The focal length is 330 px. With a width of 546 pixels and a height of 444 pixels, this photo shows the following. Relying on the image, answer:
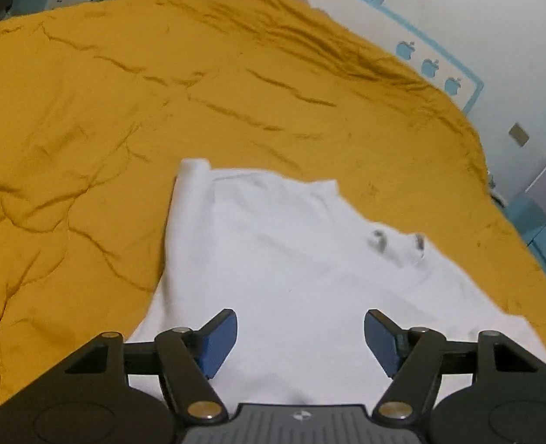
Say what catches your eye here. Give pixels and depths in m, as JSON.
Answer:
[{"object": "yellow bedspread", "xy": [81, 121], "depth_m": 0.311}]

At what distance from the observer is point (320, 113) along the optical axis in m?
0.755

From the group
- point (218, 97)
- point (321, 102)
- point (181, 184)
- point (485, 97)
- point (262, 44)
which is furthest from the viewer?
point (485, 97)

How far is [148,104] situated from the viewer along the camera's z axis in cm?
41.0

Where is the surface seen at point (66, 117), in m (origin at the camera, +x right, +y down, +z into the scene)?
(-0.239, -0.120, 0.301)

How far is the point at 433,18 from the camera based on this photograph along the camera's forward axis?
1.384m

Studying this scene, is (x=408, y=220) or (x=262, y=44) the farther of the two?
(x=262, y=44)

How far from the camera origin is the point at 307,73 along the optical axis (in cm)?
103.6

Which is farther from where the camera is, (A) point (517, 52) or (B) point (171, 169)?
(A) point (517, 52)

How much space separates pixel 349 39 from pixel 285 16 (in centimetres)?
31.2

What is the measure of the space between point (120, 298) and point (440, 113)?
158.2 centimetres

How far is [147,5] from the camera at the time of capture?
31.25 inches

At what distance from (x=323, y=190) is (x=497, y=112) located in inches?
72.04

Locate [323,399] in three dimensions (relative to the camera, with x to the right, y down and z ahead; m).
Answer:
(0.037, 0.136, 0.219)

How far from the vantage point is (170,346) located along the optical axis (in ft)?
0.282

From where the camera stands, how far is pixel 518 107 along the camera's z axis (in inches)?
58.30

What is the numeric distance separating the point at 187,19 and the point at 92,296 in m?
1.010

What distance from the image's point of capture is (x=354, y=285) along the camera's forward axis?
33.3cm
